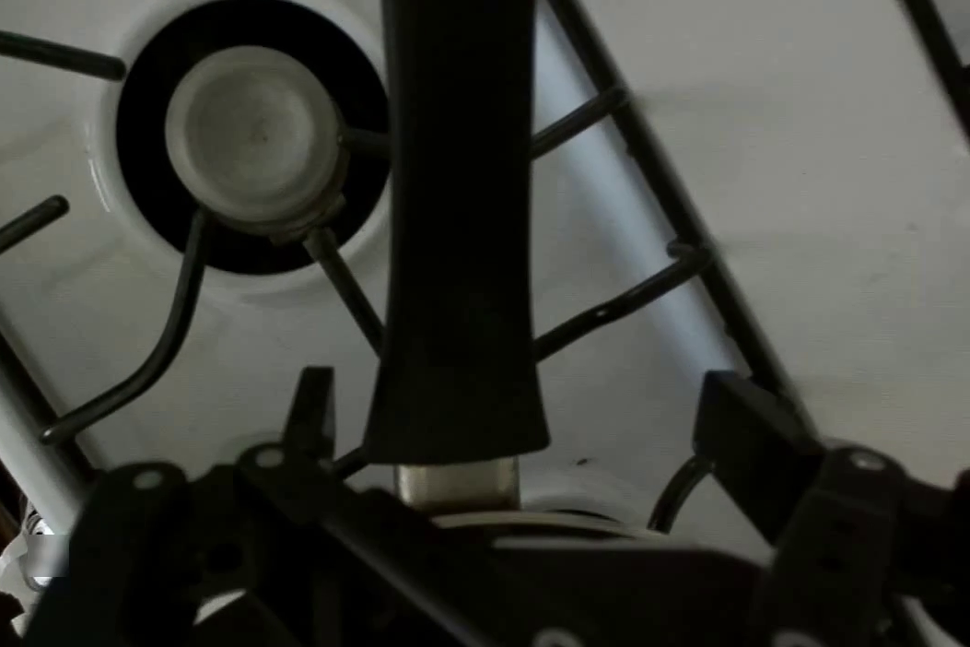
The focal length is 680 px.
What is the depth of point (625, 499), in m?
0.27
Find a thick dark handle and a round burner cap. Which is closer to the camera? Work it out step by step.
Thick dark handle: pixel (456, 401), depth ~ 16.3 cm
Round burner cap: pixel (251, 109), depth ~ 23.9 cm
Comparison: 16.3 < 23.9
Closer: thick dark handle
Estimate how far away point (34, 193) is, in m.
0.25
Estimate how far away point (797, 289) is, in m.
0.25
